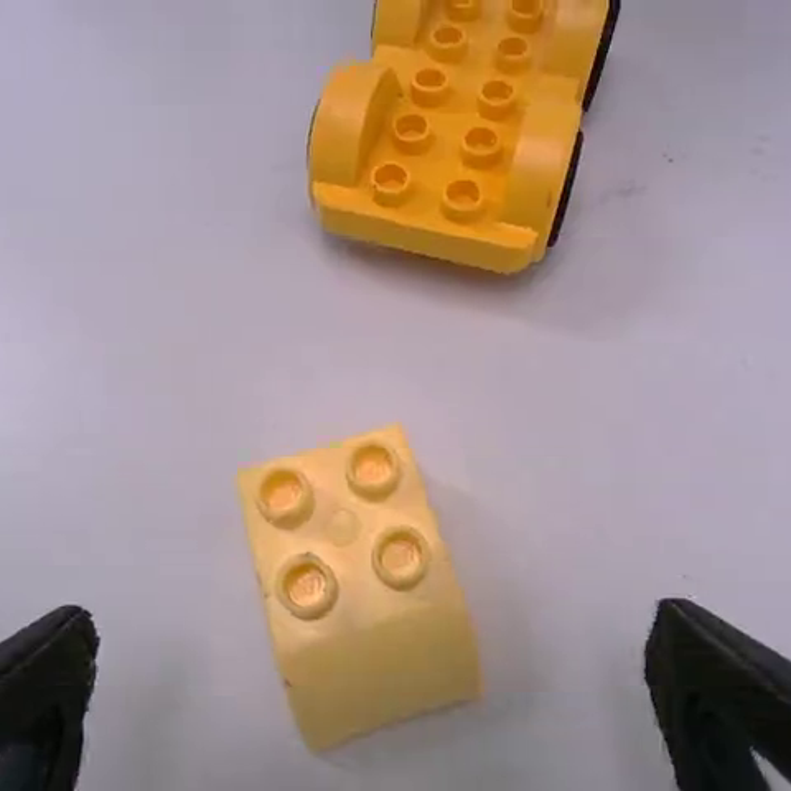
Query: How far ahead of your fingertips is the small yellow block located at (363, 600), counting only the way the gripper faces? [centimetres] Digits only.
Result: 1.1
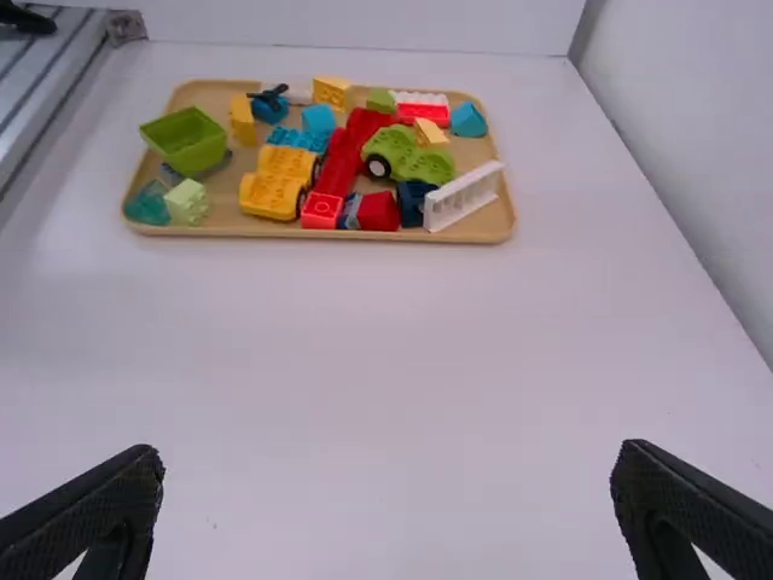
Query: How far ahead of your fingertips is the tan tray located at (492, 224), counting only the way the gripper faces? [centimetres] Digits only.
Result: 38.9
